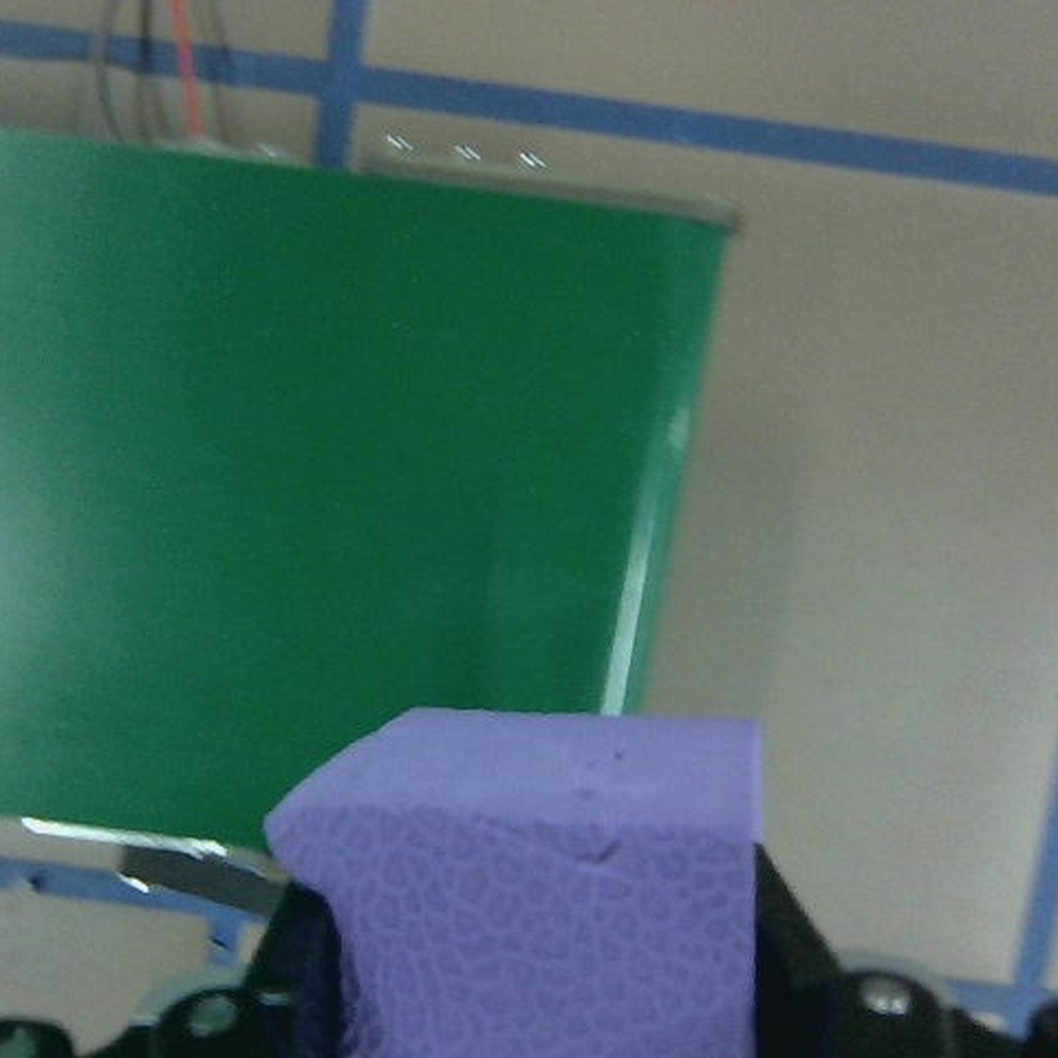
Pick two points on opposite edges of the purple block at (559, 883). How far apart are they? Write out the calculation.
Physical size ≈ 6.4 cm
Opposite edges: (300, 883), (772, 883)
Size in the image = 772 − 300 = 472 px
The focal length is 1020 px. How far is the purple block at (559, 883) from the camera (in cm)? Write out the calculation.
Depth = focal length × physical size ÷ size in the image = 1020 × 6.4 ÷ 472 = 13.8 cm
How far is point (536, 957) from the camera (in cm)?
13.6
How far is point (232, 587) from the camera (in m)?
0.22
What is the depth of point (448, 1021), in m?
0.14
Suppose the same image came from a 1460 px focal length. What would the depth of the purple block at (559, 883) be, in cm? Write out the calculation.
Depth = focal length × physical size ÷ size in the image = 1460 × 6.4 ÷ 472 = 19.8 cm
